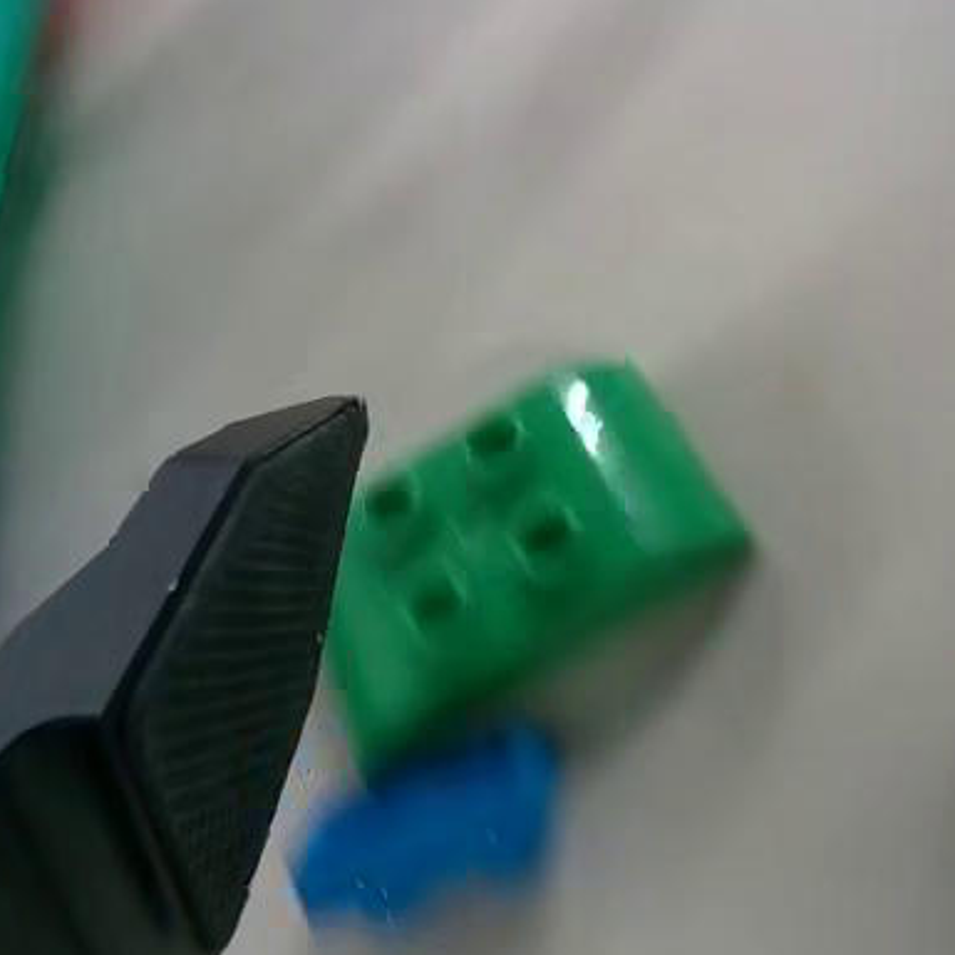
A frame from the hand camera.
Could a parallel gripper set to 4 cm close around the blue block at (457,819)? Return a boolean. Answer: true
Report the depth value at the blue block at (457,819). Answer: 12.3 cm
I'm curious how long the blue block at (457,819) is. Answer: 3.5 cm
